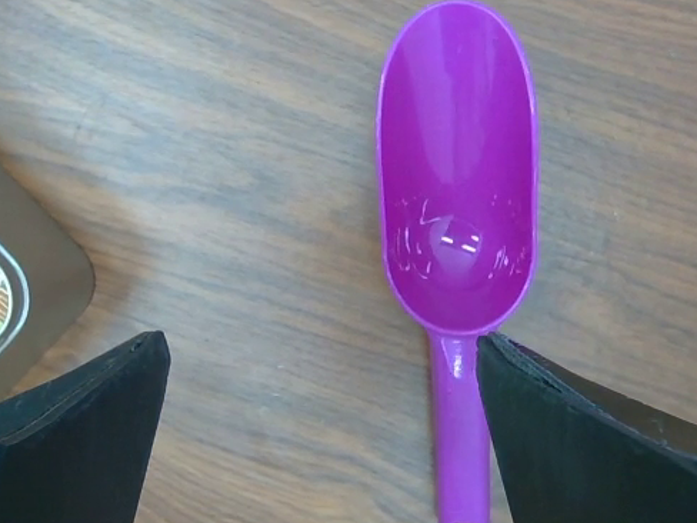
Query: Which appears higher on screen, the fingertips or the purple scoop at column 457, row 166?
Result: the purple scoop at column 457, row 166
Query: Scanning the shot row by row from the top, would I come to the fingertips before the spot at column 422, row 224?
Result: no
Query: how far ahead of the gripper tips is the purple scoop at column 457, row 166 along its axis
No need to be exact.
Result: 0.09 m
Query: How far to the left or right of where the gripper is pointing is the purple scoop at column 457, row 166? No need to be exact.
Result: right by 0.05 m
